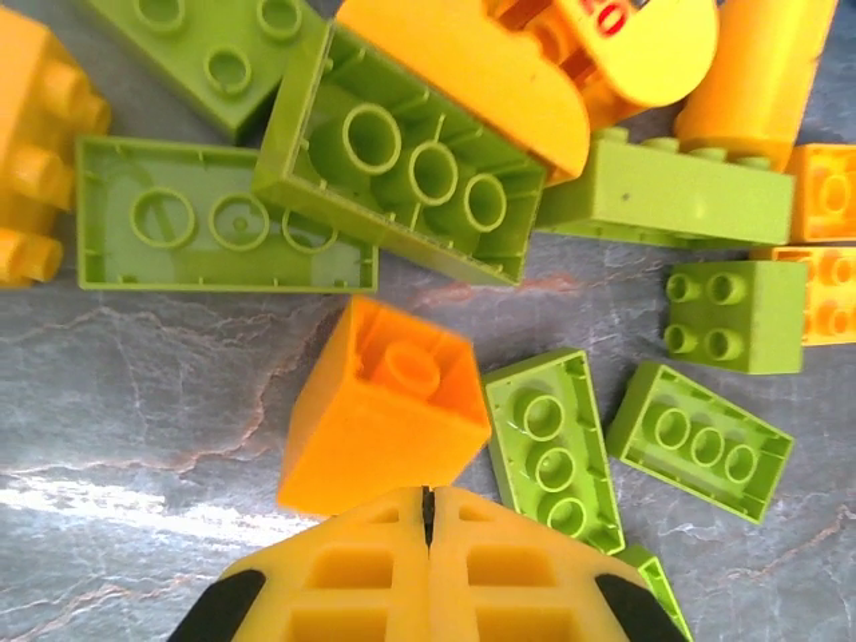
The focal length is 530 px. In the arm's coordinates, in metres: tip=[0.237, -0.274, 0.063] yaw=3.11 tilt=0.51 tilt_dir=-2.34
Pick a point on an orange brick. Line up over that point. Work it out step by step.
Orange brick: pixel (391, 413)
Where the gripper would land: (403, 486)
Error right in the image: about -0.004 m
Error up in the image: about 0.016 m
Image right, in the arm's axes = (cos(yaw), sin(yaw)) = (cos(3.11), sin(3.11)) = (-1.000, 0.032)
Image up, in the arm's axes = (-sin(yaw), cos(yaw)) = (-0.032, -1.000)
Move = error right * image right + error up * image up = -0.004 * (-1.000, 0.032) + 0.016 * (-0.032, -1.000) = (0.003, -0.016) m
Target = tip + move = (0.237, -0.274) + (0.003, -0.016) = (0.240, -0.290) m
Distance to move = sqrt(0.003^2 + (-0.016)^2) = 0.016 m
Lined up already (within 0.02 m)? 0.016 < 0.02, so yes
